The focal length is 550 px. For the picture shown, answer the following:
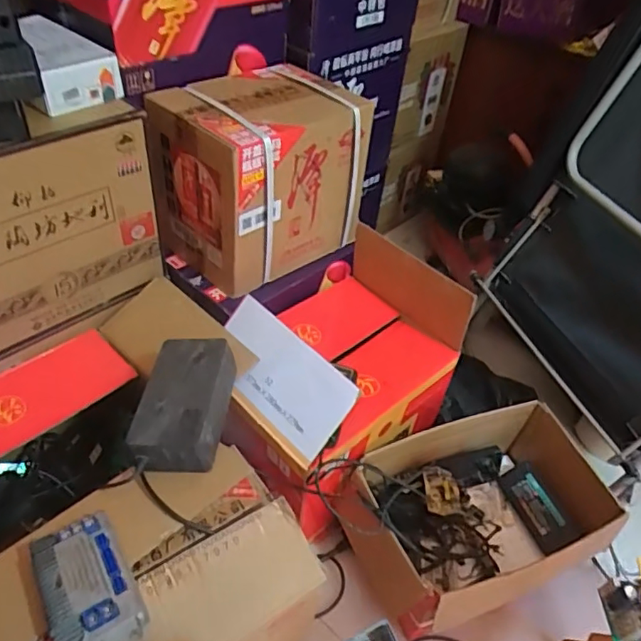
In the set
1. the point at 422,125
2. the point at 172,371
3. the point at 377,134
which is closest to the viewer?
the point at 172,371

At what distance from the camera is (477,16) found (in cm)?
143.8

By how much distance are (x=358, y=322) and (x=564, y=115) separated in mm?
549

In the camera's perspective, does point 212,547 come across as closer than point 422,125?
Yes

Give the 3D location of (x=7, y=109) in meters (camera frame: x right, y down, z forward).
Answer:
(-0.379, -0.255, 0.675)

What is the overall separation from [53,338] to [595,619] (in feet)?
3.270

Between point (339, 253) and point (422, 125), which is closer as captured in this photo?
point (339, 253)

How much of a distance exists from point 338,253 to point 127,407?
1.609 feet

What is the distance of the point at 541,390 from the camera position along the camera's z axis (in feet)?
4.096

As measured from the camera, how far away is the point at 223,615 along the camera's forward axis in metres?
0.634

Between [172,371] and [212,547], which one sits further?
[172,371]

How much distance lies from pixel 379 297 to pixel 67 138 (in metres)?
0.593

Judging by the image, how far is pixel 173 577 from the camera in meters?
0.635

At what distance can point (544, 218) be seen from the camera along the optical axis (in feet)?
3.628

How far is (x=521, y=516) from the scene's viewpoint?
1.020 metres

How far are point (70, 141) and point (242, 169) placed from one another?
23.1 cm

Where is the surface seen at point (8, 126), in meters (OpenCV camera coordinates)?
(-0.387, -0.240, 0.689)

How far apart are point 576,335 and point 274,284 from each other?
22.91 inches

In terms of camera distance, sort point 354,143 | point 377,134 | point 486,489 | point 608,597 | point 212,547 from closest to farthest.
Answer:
1. point 608,597
2. point 212,547
3. point 354,143
4. point 486,489
5. point 377,134

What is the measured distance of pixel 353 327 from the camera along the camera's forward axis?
1.030 m

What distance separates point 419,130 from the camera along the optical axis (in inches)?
60.56

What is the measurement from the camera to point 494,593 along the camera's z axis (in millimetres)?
800

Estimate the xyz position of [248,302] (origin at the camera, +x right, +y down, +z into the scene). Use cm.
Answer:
(-11.8, -2.9, 90.4)
